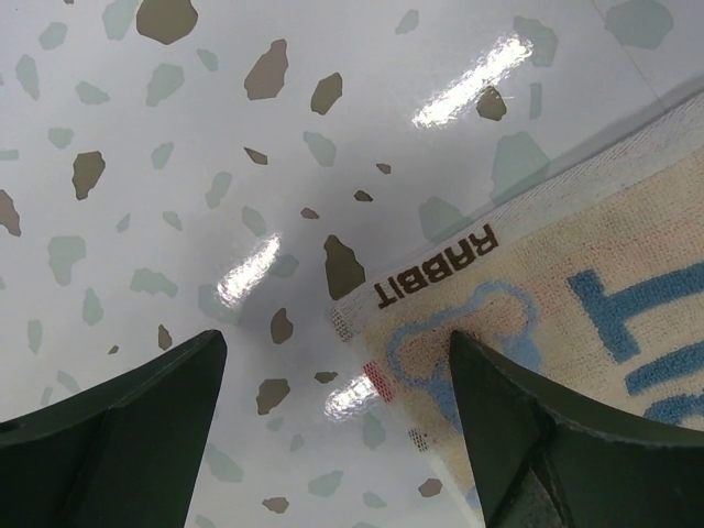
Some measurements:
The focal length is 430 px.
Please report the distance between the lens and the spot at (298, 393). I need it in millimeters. About 167 millimeters from the camera.
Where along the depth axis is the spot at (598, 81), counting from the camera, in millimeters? 129 millimeters or so.
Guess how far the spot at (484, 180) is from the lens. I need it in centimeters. Approximately 14.0 centimeters.
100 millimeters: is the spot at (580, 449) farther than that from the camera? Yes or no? no
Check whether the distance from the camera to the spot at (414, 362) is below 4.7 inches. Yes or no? no
